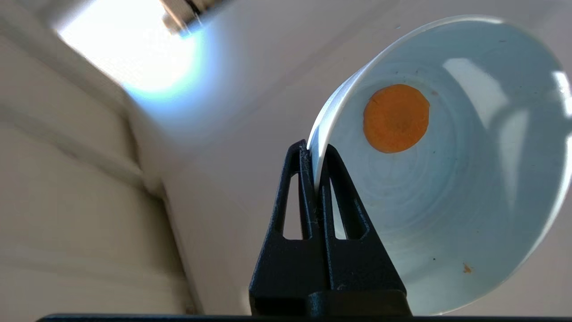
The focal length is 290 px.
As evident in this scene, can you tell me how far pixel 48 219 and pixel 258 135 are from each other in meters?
0.28

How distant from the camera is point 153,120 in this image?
0.59 meters

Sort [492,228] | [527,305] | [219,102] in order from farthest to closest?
[219,102] → [527,305] → [492,228]

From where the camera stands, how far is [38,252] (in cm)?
25.9

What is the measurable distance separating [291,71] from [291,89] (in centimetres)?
4.3

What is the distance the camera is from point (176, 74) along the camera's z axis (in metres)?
0.63

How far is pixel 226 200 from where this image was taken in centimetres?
41.1

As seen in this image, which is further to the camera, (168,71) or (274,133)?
(168,71)

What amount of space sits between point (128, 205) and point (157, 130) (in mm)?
171

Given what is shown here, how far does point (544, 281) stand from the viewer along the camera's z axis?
9.56 inches

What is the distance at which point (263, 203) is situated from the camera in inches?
15.07

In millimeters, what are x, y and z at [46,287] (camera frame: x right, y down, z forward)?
(-200, 101, 243)

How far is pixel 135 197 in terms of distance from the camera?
1.601 ft

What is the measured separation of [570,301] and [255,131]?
389mm

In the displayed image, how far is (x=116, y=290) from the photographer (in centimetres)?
30.0

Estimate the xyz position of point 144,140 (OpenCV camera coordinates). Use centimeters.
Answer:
(-27.6, -5.3, 57.1)

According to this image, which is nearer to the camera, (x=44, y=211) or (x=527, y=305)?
(x=527, y=305)
